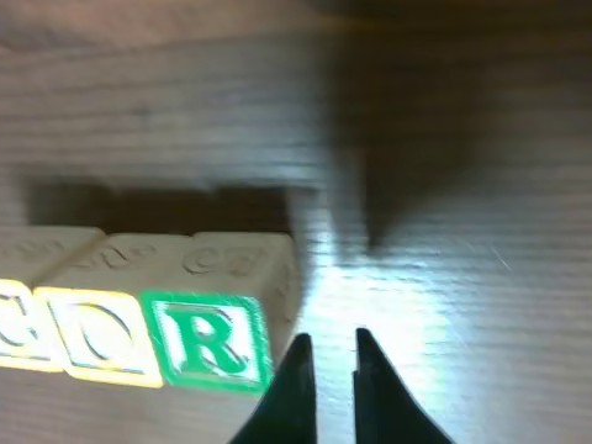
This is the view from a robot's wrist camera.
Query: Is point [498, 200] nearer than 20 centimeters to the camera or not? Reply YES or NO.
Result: YES.
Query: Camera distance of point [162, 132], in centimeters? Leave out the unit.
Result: 11
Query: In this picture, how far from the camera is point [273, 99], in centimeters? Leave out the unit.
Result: 10
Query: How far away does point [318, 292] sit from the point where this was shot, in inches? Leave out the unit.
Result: 5
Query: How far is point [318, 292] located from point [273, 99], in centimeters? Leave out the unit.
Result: 6
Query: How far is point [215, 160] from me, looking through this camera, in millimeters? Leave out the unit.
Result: 110
